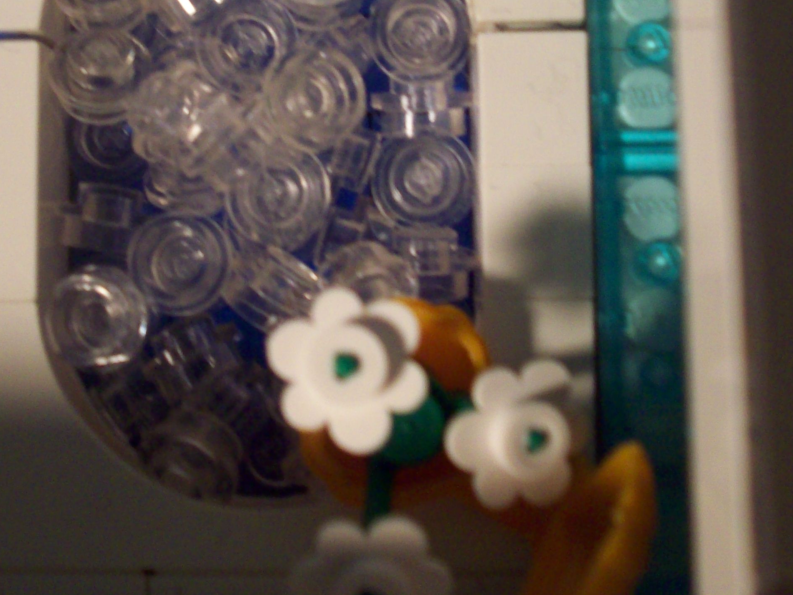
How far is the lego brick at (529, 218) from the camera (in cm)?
11.1
